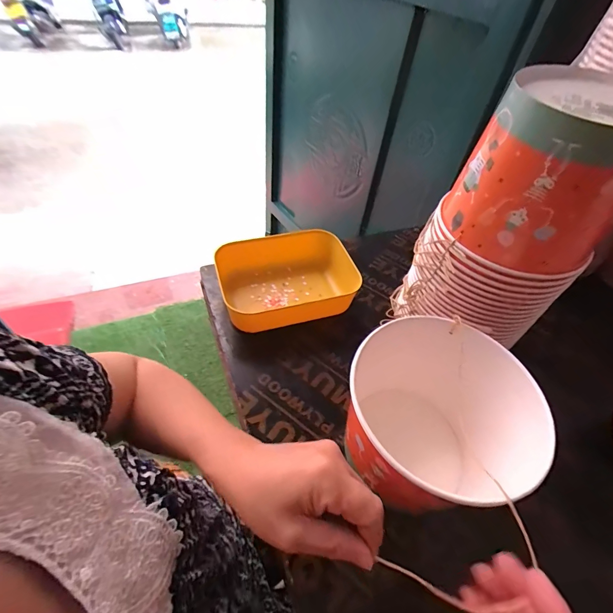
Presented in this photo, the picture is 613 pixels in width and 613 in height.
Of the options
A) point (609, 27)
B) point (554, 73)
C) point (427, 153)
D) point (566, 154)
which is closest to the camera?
point (566, 154)

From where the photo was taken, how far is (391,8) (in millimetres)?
872

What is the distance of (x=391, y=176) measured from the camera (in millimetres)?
772

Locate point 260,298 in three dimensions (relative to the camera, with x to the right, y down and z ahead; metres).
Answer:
(-0.068, -0.013, 0.516)

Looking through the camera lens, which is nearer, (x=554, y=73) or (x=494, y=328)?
(x=554, y=73)

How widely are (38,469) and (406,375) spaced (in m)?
0.33

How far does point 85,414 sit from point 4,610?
13.1cm

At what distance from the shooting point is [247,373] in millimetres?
435

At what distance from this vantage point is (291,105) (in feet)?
3.29

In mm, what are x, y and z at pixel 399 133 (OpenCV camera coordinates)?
(196, -363, 724)

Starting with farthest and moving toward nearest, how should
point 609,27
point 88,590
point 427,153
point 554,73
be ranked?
point 427,153 > point 609,27 > point 554,73 > point 88,590

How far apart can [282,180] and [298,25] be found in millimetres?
446

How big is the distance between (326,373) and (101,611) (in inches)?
11.72

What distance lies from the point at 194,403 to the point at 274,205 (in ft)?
3.61

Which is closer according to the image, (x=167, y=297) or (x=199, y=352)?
(x=199, y=352)

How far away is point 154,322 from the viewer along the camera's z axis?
1.45m

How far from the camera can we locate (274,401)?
1.363ft

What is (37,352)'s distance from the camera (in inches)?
10.33

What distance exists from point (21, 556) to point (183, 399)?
0.549 feet

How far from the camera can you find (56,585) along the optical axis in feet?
0.59

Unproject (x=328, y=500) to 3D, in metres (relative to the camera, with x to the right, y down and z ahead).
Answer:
(0.014, 0.123, 0.218)

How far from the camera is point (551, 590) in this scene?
205 millimetres
